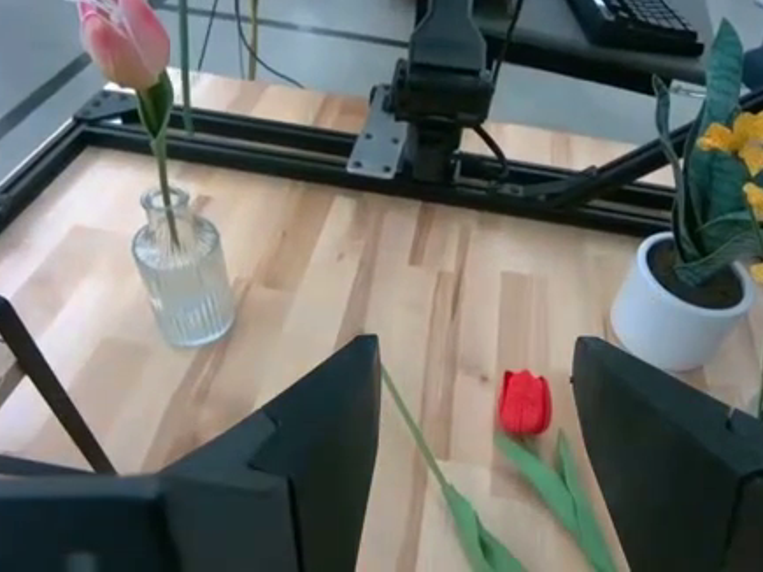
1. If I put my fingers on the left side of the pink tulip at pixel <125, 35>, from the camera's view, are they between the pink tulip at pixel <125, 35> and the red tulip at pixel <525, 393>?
no
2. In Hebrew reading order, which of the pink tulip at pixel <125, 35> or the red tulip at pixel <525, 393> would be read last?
the pink tulip
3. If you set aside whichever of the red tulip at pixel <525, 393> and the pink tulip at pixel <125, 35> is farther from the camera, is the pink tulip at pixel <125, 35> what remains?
yes
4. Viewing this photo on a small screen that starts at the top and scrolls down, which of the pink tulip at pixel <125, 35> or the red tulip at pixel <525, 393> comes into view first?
the pink tulip
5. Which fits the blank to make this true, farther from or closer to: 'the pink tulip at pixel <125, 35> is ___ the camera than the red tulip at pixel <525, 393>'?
closer to
